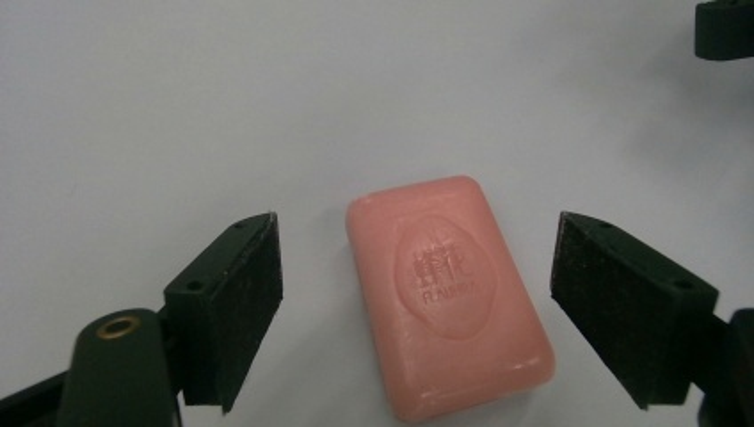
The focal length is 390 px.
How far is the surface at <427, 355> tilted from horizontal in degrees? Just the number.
4
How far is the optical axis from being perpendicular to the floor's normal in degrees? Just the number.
61
